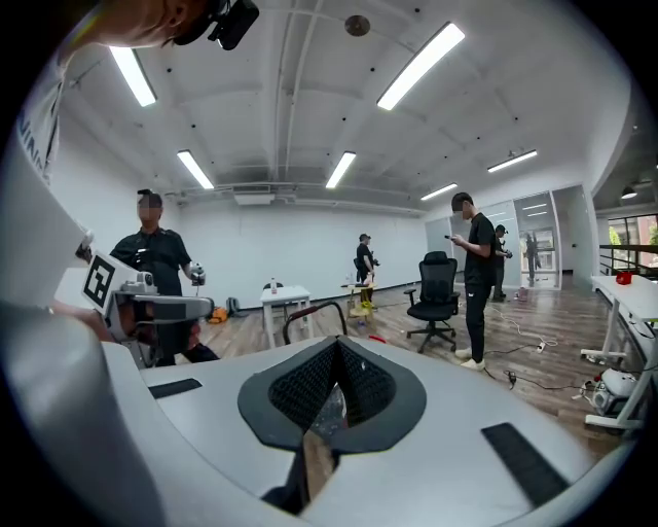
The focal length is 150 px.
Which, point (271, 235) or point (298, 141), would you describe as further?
point (271, 235)

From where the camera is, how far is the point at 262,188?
3.323 m

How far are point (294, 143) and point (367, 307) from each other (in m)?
3.394

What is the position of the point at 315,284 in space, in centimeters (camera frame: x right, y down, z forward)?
(-58.3, 64.1, 423.4)

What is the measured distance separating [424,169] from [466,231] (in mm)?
2264

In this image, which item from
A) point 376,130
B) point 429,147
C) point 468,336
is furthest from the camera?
point 429,147

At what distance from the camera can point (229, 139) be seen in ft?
6.578

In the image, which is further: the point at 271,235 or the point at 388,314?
the point at 271,235

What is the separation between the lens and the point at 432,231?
5095 mm

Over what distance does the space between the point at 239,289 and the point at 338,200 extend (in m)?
3.572

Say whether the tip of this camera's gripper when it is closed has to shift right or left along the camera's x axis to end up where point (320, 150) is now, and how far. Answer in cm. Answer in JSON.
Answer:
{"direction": "left", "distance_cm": 34.7}

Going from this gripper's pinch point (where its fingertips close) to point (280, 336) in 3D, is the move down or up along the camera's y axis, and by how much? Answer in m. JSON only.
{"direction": "down", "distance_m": 1.129}

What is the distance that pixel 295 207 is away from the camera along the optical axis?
4.136 meters

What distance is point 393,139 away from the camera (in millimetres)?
2730

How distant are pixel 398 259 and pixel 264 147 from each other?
4.908m

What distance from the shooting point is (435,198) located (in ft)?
15.798

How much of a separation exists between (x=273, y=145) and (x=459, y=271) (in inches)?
247.83

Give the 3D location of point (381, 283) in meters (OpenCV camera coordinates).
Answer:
(1.492, 0.723, 4.932)

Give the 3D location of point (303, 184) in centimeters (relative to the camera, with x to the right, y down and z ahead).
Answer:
(-75.1, -177.5, 334.1)

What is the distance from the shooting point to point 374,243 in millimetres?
4884

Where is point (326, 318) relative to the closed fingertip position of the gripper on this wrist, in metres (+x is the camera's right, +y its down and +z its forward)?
(-0.186, 1.070, 2.835)

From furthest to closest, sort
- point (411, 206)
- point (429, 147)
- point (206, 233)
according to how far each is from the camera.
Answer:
point (411, 206)
point (206, 233)
point (429, 147)

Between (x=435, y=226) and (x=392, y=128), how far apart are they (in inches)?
149.11

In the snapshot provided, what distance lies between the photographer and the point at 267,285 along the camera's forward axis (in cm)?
329.4

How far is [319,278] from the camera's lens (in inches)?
168.48

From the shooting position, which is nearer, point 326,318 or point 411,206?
point 326,318

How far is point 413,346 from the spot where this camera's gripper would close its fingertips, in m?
2.011
